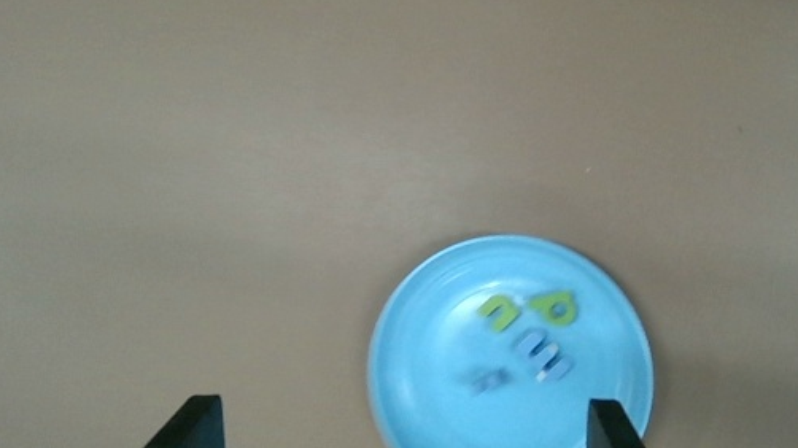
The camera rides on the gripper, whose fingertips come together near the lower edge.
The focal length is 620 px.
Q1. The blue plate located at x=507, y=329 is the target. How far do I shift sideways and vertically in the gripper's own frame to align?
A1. 2.3 inches right, 2.3 inches down.

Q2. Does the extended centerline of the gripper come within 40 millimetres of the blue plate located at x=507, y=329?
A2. No.

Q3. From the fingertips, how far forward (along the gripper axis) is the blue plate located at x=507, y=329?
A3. 11.3 inches.

